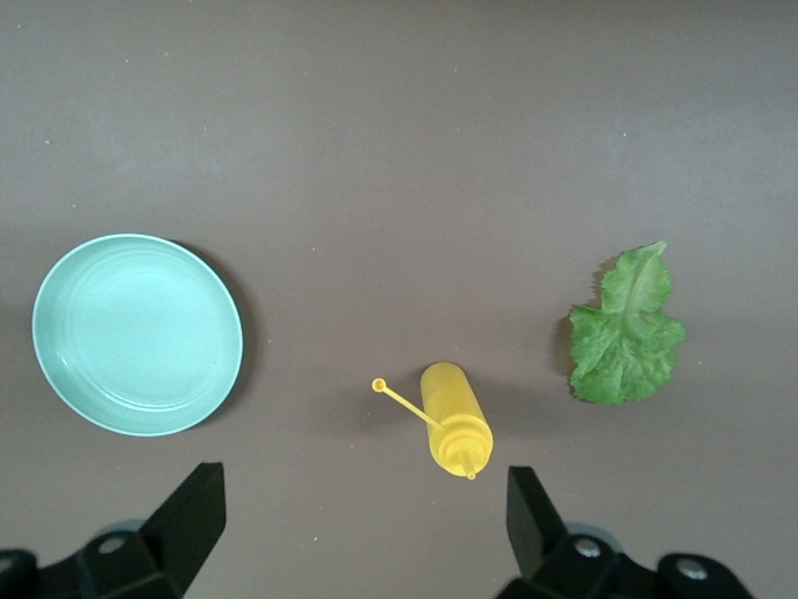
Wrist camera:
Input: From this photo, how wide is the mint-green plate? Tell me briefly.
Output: 7.8 inches wide.
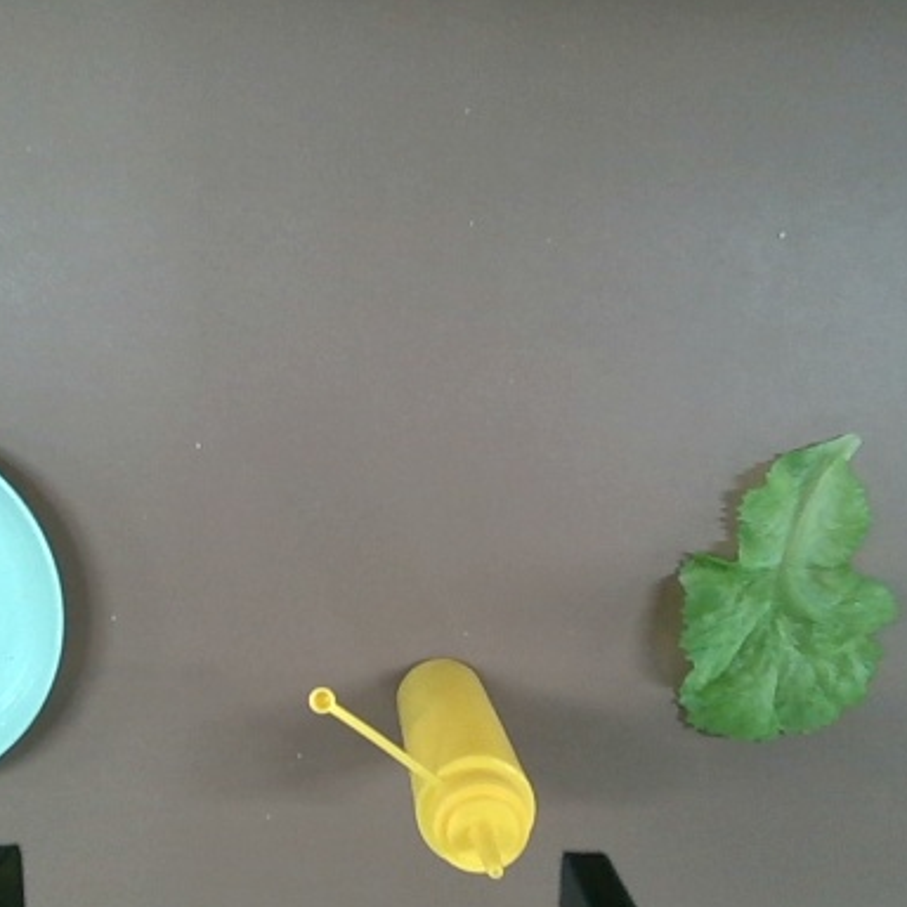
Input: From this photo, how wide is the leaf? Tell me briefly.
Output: 3.9 inches wide.
